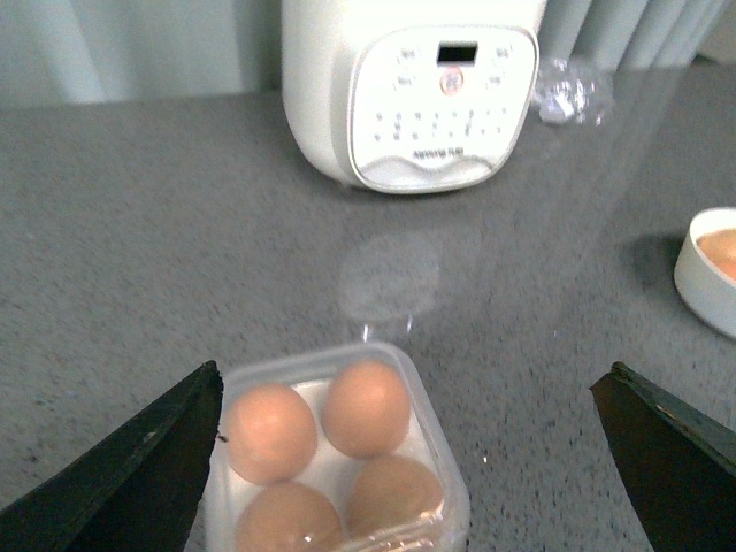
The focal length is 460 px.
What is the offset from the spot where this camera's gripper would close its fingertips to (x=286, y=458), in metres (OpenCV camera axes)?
(-0.041, 0.050, 0.084)

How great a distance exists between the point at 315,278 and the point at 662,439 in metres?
0.277

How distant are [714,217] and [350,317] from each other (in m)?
0.301

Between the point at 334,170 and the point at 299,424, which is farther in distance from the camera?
the point at 334,170

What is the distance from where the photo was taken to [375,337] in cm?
30.6

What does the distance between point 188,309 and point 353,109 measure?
184mm

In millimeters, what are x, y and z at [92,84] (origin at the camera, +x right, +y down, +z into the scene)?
(-310, -223, 512)

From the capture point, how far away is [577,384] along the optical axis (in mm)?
290

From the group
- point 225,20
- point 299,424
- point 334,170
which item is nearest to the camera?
point 299,424

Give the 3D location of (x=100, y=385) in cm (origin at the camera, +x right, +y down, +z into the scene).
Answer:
(-15.3, 5.9, 26.1)

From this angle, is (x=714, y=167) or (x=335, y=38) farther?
(x=714, y=167)

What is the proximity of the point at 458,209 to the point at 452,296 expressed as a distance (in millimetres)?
115

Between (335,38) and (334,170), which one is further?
(334,170)

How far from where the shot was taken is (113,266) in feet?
1.091

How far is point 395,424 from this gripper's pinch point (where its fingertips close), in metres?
0.109

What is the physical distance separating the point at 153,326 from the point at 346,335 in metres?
0.125

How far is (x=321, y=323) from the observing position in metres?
0.310

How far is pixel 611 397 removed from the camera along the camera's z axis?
9.6 cm

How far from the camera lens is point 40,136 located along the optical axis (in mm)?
461

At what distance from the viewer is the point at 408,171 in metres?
0.384

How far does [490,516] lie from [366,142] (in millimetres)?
266

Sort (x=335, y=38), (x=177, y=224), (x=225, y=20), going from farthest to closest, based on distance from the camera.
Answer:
(x=225, y=20), (x=177, y=224), (x=335, y=38)

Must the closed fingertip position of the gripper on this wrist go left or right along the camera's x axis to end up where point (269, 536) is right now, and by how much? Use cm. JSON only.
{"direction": "left", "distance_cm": 4.3}

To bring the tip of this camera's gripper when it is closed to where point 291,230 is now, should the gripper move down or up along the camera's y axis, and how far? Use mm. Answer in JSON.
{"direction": "up", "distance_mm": 64}

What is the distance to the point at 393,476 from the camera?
0.182m

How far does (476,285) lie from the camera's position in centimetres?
35.2

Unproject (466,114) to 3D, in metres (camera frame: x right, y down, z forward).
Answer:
(0.078, -0.133, 0.361)
